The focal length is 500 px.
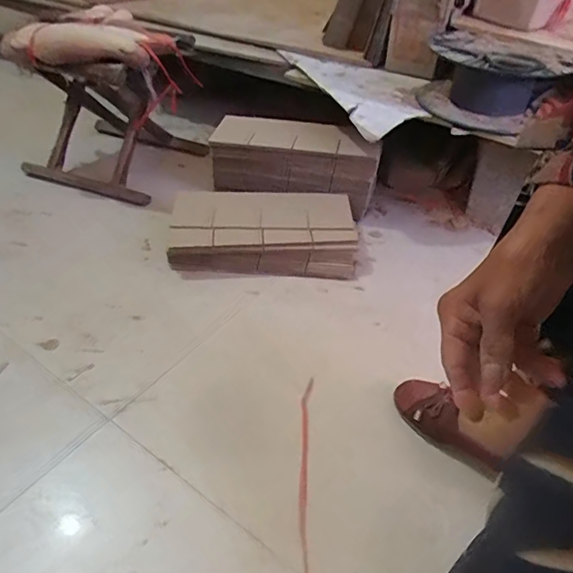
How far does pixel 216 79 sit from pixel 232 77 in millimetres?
48

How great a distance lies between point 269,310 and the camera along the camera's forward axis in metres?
0.85

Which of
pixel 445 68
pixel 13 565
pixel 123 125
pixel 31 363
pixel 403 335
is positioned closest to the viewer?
pixel 13 565

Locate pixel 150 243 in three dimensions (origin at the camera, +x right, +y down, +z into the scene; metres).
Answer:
(-0.276, -0.087, 1.002)

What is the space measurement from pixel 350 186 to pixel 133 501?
0.71 m

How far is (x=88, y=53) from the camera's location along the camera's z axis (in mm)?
1086

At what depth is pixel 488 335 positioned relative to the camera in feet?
1.11

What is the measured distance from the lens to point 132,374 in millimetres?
748

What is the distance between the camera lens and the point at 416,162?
1141 millimetres

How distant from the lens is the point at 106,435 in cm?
67.2

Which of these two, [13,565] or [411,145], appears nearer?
[13,565]

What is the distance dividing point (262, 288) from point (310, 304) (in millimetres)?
93

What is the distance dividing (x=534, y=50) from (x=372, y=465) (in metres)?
0.76

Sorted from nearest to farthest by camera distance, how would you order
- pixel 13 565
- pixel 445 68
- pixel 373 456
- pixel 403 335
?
pixel 13 565 < pixel 373 456 < pixel 403 335 < pixel 445 68

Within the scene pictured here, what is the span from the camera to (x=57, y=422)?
2.219 feet

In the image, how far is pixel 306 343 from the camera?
791mm

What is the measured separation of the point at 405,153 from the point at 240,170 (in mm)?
400

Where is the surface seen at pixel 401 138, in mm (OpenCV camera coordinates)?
(269, -346, 1159)

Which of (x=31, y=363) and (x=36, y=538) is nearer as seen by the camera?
(x=36, y=538)

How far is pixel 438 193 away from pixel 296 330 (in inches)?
20.27

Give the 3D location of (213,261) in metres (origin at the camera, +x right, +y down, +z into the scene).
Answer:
(-0.135, -0.046, 0.912)

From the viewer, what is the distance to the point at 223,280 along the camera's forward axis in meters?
0.91

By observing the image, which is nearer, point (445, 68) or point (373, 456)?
point (373, 456)
